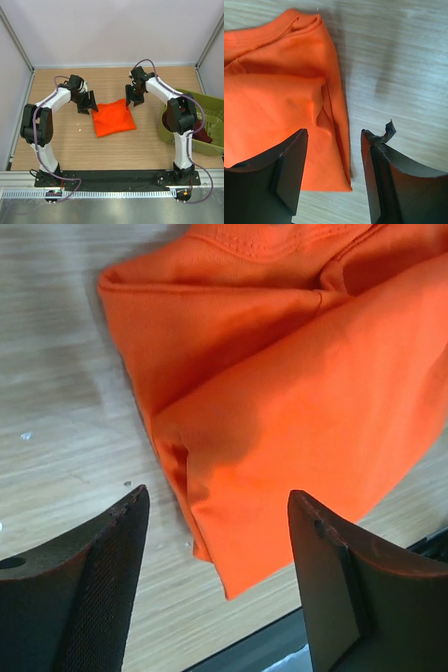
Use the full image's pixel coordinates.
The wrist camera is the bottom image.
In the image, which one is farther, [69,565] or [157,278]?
[157,278]

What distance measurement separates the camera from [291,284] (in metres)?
0.172

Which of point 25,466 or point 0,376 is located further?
point 25,466

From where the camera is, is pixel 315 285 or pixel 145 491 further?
pixel 315 285

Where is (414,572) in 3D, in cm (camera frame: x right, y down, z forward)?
(3.2, 2.1, 6.1)

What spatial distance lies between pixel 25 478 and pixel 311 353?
141 millimetres

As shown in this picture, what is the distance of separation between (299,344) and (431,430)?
0.559 feet

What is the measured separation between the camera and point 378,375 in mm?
182

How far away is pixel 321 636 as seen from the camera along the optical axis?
0.101 metres

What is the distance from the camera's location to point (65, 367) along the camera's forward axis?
15.3 centimetres

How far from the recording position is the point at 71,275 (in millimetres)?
136

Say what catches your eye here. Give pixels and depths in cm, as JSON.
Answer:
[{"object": "orange t-shirt", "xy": [304, 383], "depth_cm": 15.6}]

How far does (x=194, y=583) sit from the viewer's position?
29.0 centimetres

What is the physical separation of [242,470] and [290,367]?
0.052 m

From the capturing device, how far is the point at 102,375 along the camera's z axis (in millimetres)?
162

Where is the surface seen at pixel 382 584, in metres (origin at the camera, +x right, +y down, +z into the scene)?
(0.028, 0.024, 0.063)

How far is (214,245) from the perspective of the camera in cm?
14.0

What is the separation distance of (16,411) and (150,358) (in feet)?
0.199
